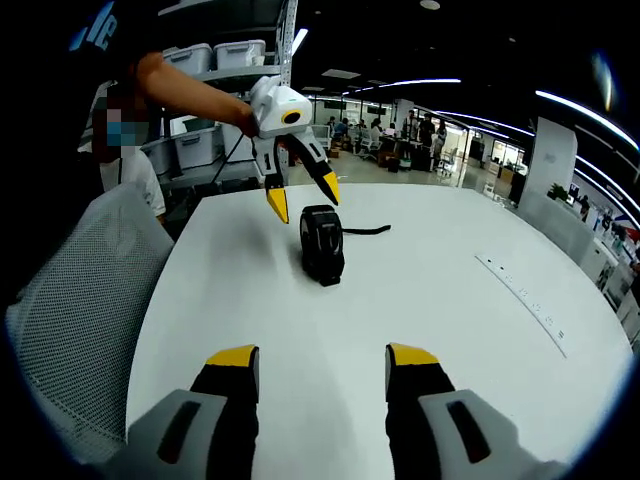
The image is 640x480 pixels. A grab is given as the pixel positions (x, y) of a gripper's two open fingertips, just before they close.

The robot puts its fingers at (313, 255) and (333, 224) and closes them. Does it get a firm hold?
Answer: No

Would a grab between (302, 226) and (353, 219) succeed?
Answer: No

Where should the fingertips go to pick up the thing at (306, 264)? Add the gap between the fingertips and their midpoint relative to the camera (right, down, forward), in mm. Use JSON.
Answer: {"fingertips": [[293, 237], [348, 231]], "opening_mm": 75, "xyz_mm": [-2, -17, 280]}

